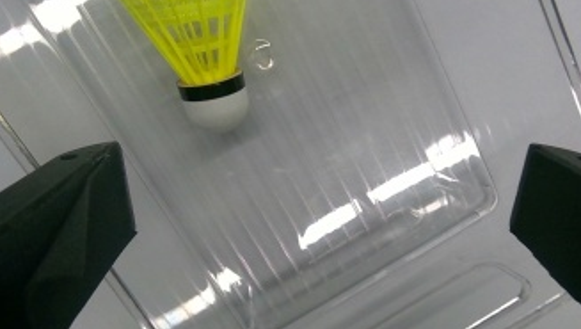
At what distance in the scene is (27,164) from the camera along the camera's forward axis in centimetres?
16.6

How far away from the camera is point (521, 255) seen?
0.721 feet

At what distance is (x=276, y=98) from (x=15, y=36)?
0.379 ft

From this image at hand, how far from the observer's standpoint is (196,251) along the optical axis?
180 millimetres

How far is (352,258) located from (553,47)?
19.7 centimetres

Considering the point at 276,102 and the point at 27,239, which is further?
the point at 276,102

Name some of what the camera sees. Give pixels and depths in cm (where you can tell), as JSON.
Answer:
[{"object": "shuttlecock", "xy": [196, 38]}, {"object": "box floor", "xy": [374, 233], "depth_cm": 19.7}]

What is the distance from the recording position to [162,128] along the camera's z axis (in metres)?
0.182

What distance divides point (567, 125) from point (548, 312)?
11.9 cm

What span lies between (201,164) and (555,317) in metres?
0.224

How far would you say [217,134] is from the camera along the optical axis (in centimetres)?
18.7

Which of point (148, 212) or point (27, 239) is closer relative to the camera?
point (27, 239)

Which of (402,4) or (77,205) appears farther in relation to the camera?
(402,4)

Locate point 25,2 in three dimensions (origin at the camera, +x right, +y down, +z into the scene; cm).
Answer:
(-11.5, -7.0, 17.4)

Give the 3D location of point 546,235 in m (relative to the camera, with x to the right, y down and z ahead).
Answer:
(0.056, 0.016, 0.081)

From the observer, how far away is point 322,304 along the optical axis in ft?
0.614

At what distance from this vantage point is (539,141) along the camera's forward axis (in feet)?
0.769

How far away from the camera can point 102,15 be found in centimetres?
18.1
